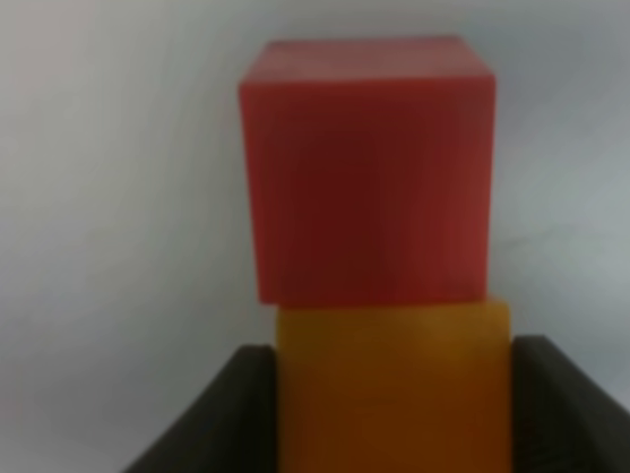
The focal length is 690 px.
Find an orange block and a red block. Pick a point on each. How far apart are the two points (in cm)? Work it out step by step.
Orange block: pixel (390, 405), depth ~ 11.9 cm
Red block: pixel (368, 173), depth ~ 11.0 cm
Offset across the image ~ 4.0 cm
Depth offset = 11.9 - 11.0 = 0.9 cm
Straight-line distance = sqrt(offset across the image**2 + depth offset**2) = sqrt(4.0**2 + 0.9**2) = 4.1 cm
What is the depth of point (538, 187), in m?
0.157
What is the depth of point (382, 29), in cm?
14.2
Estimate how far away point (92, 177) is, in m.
0.153
